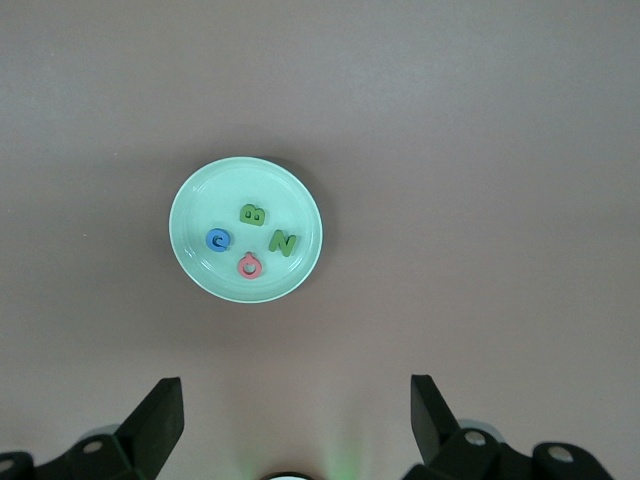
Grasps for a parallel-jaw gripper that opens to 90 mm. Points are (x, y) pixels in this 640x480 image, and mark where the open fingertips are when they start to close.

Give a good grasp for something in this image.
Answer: [[160, 234], [207, 231]]

